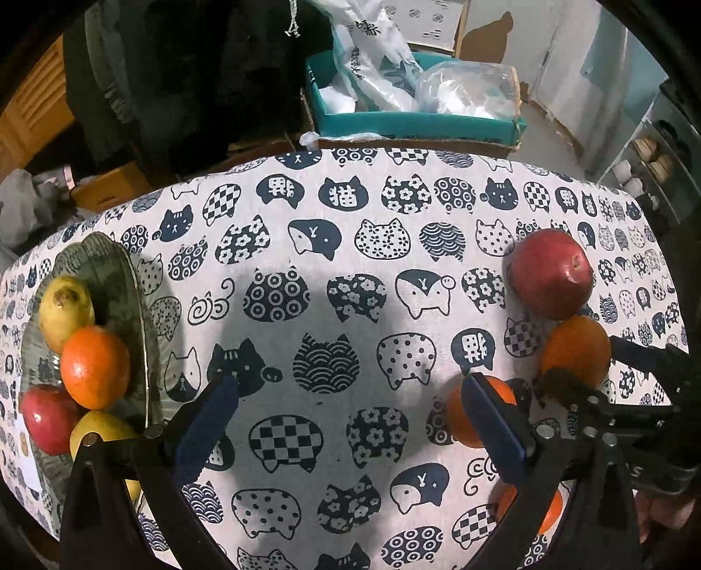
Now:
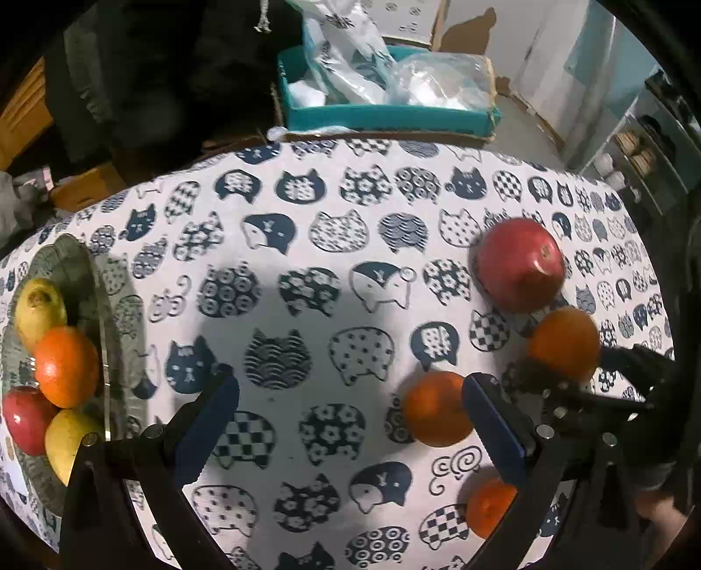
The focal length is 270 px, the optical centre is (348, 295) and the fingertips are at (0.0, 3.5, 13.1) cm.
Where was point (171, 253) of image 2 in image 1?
[212, 255]
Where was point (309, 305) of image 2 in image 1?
[357, 311]
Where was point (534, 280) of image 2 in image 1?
[565, 289]
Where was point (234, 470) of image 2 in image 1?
[279, 473]
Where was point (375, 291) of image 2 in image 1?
[419, 298]
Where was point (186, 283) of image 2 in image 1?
[230, 286]
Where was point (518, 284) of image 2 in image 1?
[549, 293]
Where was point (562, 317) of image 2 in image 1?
[579, 324]
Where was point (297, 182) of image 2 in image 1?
[340, 188]
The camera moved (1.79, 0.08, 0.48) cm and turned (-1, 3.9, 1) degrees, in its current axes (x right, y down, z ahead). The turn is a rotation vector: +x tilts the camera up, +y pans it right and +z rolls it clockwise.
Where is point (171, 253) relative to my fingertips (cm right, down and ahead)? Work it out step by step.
Same point in image 1: (212, 255)
Lens distortion: too large to triangulate
Depth by eye ≈ 16.0 cm
Right of the camera ≈ -12.7 cm
Down from the camera ≈ -3.0 cm
Offset = (right, down, depth) − fingertips = (-12.7, -3.0, 16.0) − (0.0, 3.5, 13.1) = (-12.7, -6.5, 2.9) cm
Between the fingers? no
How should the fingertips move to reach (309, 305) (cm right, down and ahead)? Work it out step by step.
Same point in image 1: (357, 311)
Lens distortion: small
With the camera's turn undone = (357, 311) rotated by (1, -3.9, -1) degrees = (339, 306)
Parallax in x = 339 − 309 = 30 px
Pixels from centre = 339 − 348 = -9 px
Depth = (focal length × move right − pixels from centre × move ahead) ÷ parallax = (270 × 1.79 − (-9) × 0.48) ÷ 30 = (483.3 − (-4.32)) ÷ 30 = 487.62 ÷ 30 = 16.3 cm
Right of the camera = (x − centre x) × depth ÷ focal length = (309 − 348) × 16.3 ÷ 270 = -2.4 cm
Down from the camera = (y − centre y) × depth ÷ focal length = (305 − 295) × 16.3 ÷ 270 = 0.6 cm
Offset = (right, down, depth) − fingertips = (-2.4, 0.6, 16.3) − (0.0, 3.5, 13.1) = (-2.4, -2.9, 3.2) cm
Between the fingers? no
